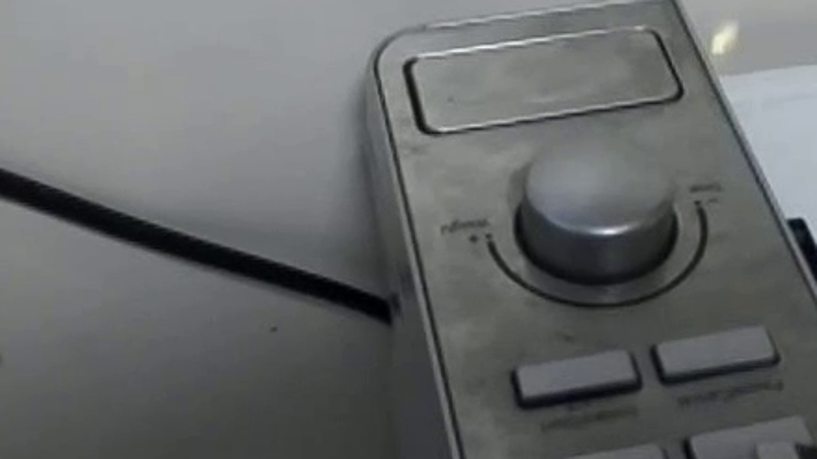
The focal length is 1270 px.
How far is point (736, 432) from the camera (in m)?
0.23
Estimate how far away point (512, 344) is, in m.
0.24
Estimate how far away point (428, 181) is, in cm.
27.2
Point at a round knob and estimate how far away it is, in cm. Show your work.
Pixel: (596, 212)
Edge pixels: (514, 214), (676, 214)
Size in the image = 676 - 514 = 162 px
True size: about 3.2 cm
Depth = focal length * true size / size in the image = 1270 * 3.2 / 162 = 25.1 cm
